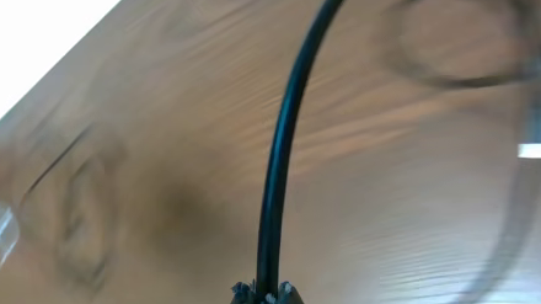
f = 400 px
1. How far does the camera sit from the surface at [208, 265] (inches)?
roughly 19.7 inches
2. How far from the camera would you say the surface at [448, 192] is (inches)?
roughly 13.9 inches
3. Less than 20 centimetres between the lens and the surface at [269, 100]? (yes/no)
no
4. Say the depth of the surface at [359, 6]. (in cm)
roughly 39.7 centimetres
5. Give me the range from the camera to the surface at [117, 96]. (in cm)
roughly 59.4 centimetres
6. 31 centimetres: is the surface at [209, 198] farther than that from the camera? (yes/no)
yes
